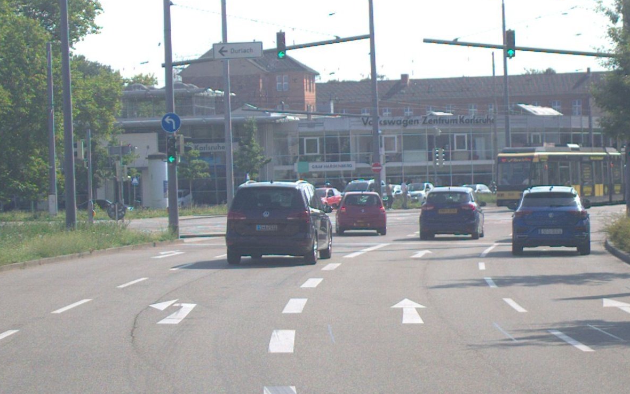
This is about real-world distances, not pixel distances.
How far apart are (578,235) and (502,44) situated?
47.4 feet

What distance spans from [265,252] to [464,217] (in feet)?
57.6

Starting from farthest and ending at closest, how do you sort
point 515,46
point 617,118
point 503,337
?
point 515,46
point 617,118
point 503,337

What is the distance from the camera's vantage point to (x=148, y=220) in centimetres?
5205

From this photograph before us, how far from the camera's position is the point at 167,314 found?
2320 centimetres

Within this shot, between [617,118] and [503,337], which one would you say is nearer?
[503,337]

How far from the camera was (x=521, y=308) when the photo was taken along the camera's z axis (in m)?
24.2

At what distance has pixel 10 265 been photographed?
1335 inches

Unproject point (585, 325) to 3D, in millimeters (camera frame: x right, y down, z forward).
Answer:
(3118, 1473, 21120)

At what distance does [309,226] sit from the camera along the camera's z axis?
122ft

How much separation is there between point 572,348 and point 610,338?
1.78 m

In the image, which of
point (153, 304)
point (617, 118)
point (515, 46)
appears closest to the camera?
point (153, 304)

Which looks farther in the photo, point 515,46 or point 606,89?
point 515,46

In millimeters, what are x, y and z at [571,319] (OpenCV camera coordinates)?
(3094, 1468, 22133)

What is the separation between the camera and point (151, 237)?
47571 mm

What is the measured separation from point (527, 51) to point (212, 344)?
37.1 meters

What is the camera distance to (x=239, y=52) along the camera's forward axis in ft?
180

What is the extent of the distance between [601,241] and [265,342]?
23894mm

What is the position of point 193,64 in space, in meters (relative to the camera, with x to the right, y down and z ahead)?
(-3.65, -3.96, 54.96)

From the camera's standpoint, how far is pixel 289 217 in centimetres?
3715

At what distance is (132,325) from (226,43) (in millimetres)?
33906

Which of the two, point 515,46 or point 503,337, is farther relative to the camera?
point 515,46

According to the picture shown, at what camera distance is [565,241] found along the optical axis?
137ft
